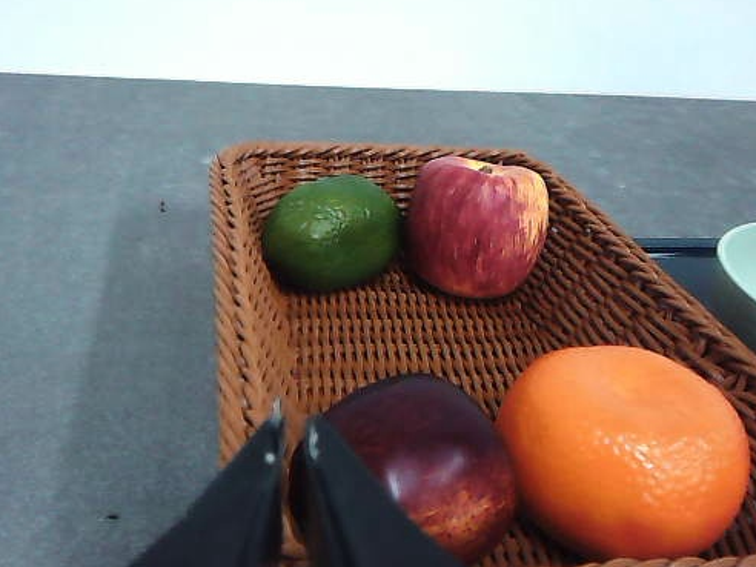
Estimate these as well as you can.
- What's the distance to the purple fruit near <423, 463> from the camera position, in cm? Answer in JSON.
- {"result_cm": 19.8}
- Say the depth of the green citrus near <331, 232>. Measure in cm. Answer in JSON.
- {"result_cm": 33.9}
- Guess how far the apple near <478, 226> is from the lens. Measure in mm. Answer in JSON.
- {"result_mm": 336}
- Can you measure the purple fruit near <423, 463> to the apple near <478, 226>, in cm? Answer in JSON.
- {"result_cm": 16.6}
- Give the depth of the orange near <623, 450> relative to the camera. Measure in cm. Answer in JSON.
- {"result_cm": 21.0}
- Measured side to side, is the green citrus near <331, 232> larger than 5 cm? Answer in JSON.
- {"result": true}
